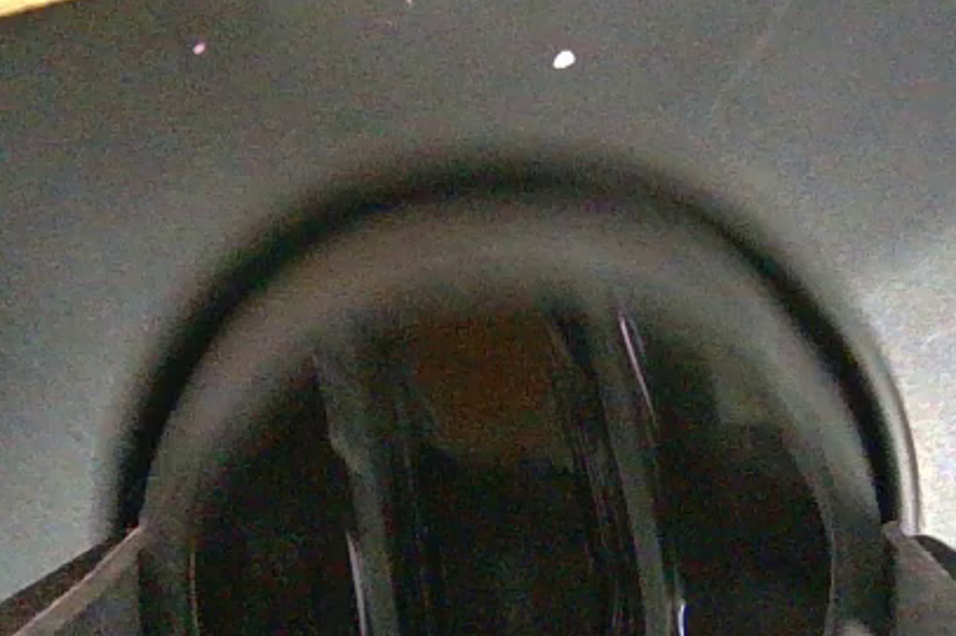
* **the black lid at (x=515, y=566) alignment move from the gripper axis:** Left by 2 mm, down by 70 mm.
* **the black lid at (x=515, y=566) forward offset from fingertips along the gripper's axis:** 76 mm.
